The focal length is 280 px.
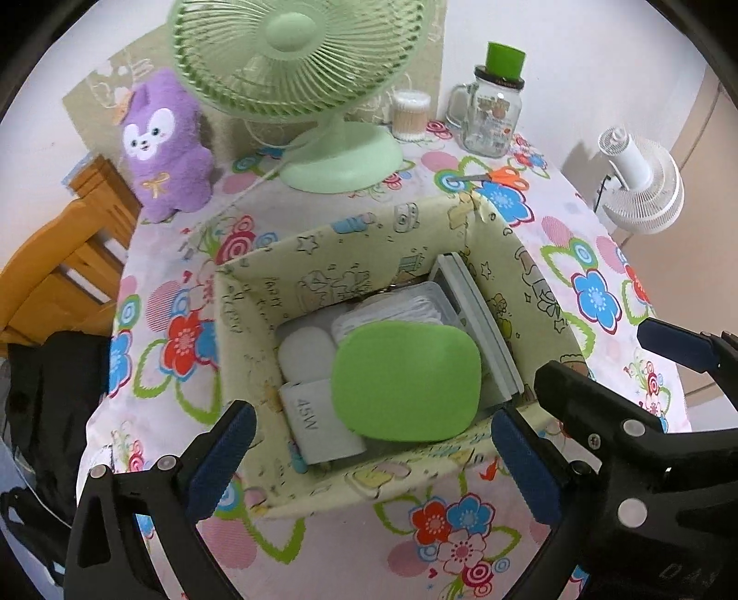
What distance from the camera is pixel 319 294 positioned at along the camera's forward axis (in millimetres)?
215

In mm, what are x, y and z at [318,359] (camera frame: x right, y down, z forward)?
(-41, 28, 213)

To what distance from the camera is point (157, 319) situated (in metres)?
0.263

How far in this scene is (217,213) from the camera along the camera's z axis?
0.325 metres

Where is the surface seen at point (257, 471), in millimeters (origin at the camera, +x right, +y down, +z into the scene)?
(-58, 75, 121)

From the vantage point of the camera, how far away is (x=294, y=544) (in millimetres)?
176

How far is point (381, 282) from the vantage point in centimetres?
23.4

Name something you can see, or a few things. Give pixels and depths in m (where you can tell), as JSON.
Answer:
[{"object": "flat grey-white slab", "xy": [480, 323], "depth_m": 0.196}, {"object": "glass mug jar", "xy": [491, 116]}, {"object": "mint green desk fan", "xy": [300, 60]}, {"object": "white block", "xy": [318, 425], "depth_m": 0.176}, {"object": "green rounded case", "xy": [406, 381], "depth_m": 0.168}, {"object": "white fan", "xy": [641, 185]}]

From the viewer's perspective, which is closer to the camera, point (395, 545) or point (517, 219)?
point (395, 545)

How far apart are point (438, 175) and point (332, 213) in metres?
0.157

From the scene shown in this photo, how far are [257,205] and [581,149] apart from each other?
855 millimetres

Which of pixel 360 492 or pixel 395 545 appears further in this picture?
pixel 395 545

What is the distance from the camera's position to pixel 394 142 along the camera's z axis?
1.171 feet

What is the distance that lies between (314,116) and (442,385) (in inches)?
10.60

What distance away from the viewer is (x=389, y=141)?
35.2 cm

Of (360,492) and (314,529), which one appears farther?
(314,529)

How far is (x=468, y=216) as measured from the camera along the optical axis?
0.635ft

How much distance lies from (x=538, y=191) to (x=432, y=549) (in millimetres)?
459
